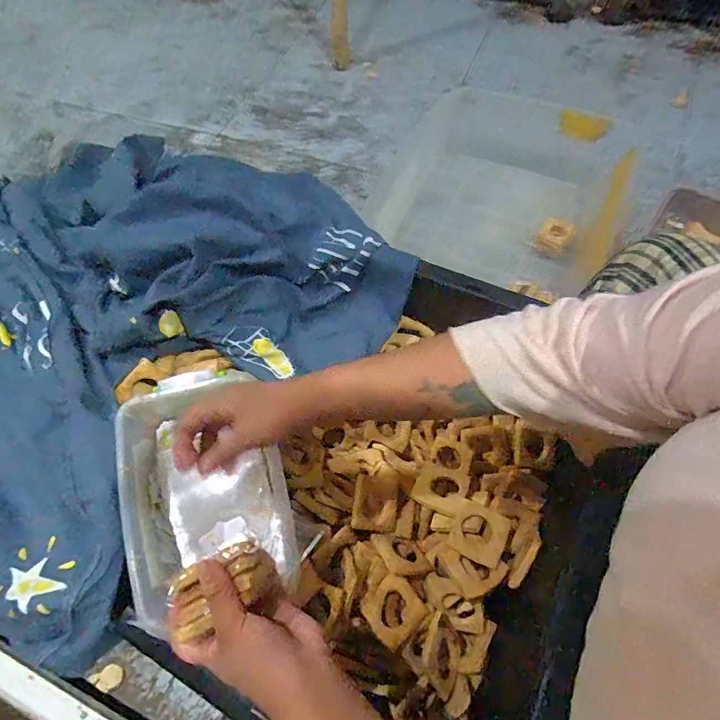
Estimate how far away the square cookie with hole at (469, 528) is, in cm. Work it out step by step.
Endpoints: (451, 520), (505, 547)
Actual size ≈ 6.8 cm
Size in pixels = √((505 - 451)² + (547 - 520)²) = 60 px
Focal length ≈ 440 px
Depth = focal length × actual size / size in pixels = 440 × 6.8 / 60 = 49.9 cm
